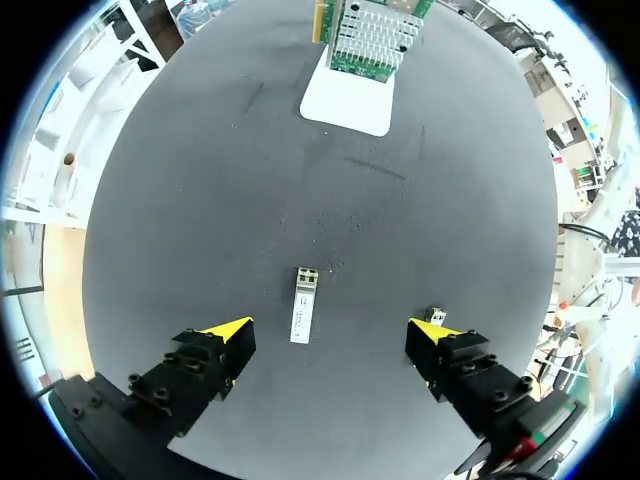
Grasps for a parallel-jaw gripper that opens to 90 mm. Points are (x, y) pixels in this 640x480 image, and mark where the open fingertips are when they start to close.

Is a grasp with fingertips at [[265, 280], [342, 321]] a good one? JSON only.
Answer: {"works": true}

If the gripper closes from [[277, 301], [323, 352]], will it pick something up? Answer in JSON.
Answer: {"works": false, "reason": "slips"}

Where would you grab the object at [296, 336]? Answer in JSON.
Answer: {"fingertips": [[279, 304], [326, 310]]}

